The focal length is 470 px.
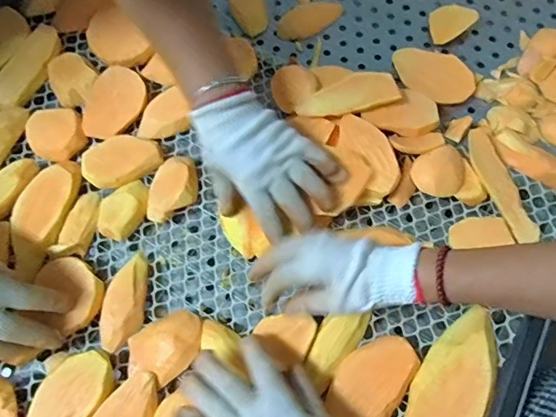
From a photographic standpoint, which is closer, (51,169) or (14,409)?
(14,409)

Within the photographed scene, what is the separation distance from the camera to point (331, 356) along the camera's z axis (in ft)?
1.596

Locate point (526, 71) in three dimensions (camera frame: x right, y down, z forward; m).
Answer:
(0.343, -0.189, 0.626)

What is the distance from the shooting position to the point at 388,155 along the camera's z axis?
543 millimetres

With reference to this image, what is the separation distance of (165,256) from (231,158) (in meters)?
0.156

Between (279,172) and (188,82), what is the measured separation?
0.435 ft

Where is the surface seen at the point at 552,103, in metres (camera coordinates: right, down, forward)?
(0.364, -0.139, 0.597)

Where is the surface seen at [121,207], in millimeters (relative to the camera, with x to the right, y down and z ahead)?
(-179, -1, 561)

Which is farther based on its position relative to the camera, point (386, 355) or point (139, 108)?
point (139, 108)

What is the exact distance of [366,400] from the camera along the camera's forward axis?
1.492 ft

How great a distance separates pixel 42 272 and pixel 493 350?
48.8 centimetres

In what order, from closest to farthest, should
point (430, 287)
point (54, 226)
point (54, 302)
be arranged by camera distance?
point (430, 287) → point (54, 302) → point (54, 226)

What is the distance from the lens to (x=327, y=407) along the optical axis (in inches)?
17.88

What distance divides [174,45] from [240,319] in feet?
0.984

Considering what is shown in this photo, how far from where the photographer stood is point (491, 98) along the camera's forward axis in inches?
24.00

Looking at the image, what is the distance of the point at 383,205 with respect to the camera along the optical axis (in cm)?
55.9

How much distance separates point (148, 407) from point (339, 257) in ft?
0.792

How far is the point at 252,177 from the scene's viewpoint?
493 mm

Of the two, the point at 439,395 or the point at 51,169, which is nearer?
the point at 439,395

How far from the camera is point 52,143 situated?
60.3cm

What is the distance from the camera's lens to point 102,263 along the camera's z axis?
0.564 meters

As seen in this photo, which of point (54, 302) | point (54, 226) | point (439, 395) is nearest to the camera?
point (439, 395)

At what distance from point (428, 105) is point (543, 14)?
0.265 metres
